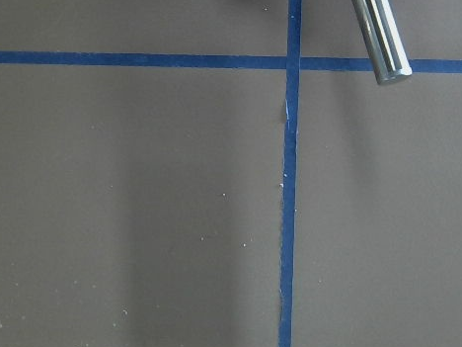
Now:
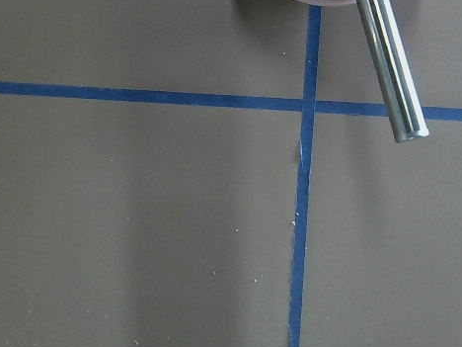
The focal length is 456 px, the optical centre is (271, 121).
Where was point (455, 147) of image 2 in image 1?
[447, 100]
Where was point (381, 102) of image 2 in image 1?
[366, 54]
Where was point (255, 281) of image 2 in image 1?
[244, 245]
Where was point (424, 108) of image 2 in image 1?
[412, 59]
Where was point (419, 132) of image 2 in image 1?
[401, 71]
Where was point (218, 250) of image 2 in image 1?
[205, 215]
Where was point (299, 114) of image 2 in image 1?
[284, 72]
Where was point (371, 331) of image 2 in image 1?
[365, 293]
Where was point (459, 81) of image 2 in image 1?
[449, 31]
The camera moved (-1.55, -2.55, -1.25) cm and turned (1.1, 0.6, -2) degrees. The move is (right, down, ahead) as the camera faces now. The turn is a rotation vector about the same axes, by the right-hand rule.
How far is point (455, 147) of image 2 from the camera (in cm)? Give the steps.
Match in image 1: (447, 100)
Lens distortion: small
With the camera's turn undone = (447, 100) rotated by (-1.1, -0.6, 2) degrees = (442, 115)
Shift in y = 115 − 147 = -32 px
Pixels from centre = 115 − 121 = -6 px
Depth = (focal length × move down − pixels from centre × move ahead) / shift = (456 × (-2.55) − (-6) × (-1.25)) / (-32) = (-1162.8 − 7.5) / (-32) = -1170.3 / (-32) = 36.6 cm
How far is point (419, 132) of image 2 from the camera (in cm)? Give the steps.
Match in image 1: (401, 71)
Lens distortion: small
With the camera's turn undone = (401, 71) rotated by (-1.1, -0.6, 2) degrees = (397, 84)
Shift in y = 84 − 132 = -48 px
Pixels from centre = 84 − 121 = -37 px
Depth = (focal length × move down − pixels from centre × move ahead) / shift = (456 × (-2.55) − (-37) × (-1.25)) / (-48) = (-1162.8 − 46.25) / (-48) = -1209.05 / (-48) = 25.2 cm
